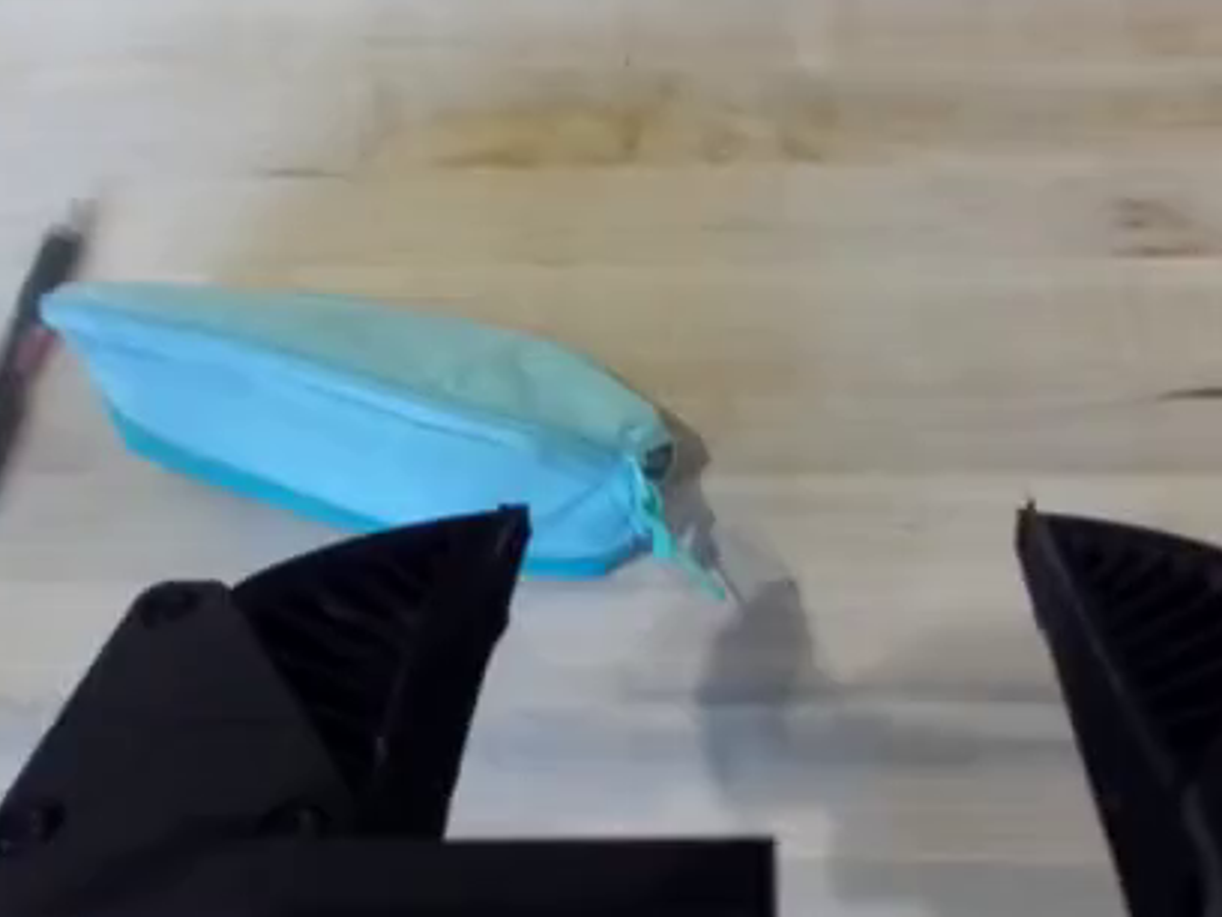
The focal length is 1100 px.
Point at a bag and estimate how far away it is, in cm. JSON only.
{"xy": [363, 406], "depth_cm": 35.7}
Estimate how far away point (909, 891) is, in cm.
40.3
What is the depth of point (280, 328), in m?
0.375
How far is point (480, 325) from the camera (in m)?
0.420
